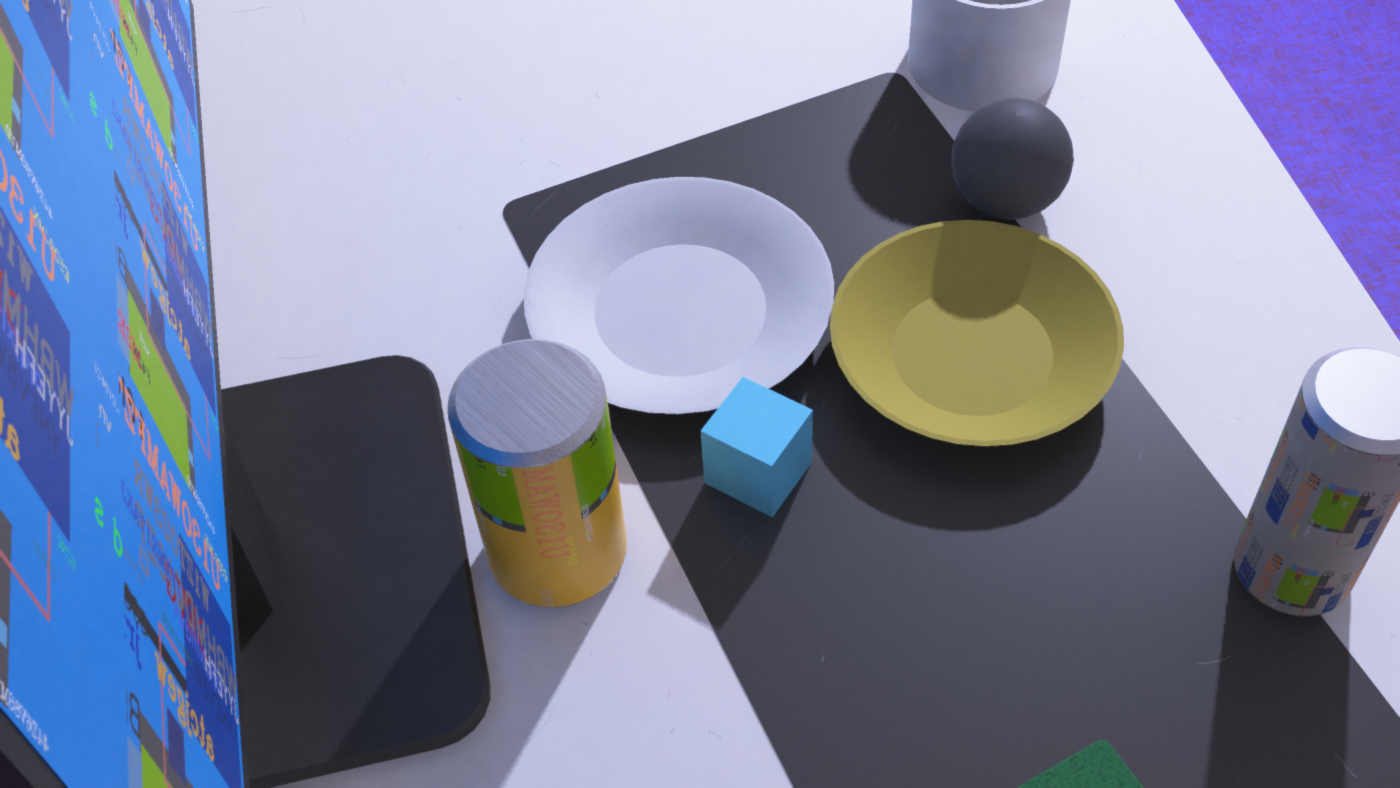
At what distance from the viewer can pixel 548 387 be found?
0.684 meters

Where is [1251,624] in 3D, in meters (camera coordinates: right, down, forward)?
(0.247, 0.103, 0.740)

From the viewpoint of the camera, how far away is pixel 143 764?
0.449 m

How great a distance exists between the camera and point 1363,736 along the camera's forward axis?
0.706 metres

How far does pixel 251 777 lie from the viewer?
70.6 cm

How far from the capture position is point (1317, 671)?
0.725 m

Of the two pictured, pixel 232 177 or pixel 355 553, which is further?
pixel 232 177

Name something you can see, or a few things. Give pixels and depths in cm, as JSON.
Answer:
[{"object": "ball", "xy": [1012, 158], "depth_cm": 84.5}, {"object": "plate", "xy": [682, 291], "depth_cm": 86.7}]

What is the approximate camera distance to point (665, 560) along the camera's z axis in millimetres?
774

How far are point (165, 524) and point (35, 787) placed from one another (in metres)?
0.180

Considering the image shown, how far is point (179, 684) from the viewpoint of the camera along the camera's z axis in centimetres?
50.8

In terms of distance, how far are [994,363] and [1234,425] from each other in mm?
119

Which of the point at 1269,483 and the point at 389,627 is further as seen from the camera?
the point at 389,627

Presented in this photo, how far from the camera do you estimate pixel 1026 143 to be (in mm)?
844

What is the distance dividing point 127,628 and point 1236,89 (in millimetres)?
1953

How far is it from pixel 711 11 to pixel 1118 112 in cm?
25.1

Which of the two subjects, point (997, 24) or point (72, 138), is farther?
point (997, 24)

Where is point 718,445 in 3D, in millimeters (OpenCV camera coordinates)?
(9, 24, 765)
